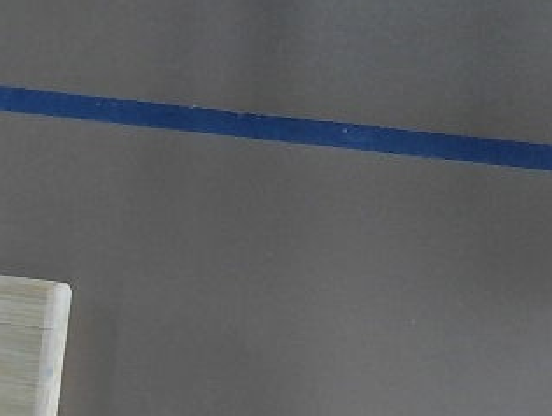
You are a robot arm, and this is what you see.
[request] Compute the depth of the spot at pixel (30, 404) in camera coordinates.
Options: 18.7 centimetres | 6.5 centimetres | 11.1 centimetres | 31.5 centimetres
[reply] 31.5 centimetres
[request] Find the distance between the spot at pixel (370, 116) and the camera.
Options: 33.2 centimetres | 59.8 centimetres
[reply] 33.2 centimetres
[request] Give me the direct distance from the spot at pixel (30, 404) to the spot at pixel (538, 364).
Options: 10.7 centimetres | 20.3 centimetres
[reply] 20.3 centimetres
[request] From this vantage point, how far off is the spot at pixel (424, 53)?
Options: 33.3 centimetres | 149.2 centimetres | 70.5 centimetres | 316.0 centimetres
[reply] 33.3 centimetres
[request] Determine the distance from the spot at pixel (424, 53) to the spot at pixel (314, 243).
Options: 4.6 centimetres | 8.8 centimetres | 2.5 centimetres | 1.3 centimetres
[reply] 8.8 centimetres
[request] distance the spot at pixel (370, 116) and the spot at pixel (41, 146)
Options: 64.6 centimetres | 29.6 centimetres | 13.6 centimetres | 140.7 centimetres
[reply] 13.6 centimetres
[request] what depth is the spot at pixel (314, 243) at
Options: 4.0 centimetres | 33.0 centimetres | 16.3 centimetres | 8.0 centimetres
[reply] 33.0 centimetres
